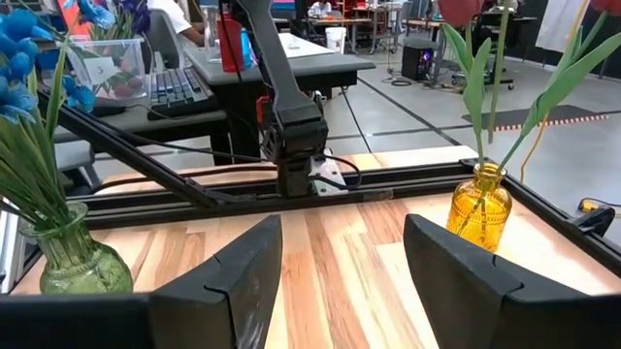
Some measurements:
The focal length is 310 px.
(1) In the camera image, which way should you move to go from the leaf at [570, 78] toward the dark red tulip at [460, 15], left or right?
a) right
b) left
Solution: b)
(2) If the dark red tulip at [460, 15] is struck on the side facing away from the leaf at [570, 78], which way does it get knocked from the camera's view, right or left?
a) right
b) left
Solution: a)
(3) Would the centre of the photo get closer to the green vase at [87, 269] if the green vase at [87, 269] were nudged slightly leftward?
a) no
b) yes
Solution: a)
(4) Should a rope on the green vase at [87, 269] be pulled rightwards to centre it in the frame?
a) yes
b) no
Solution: a)
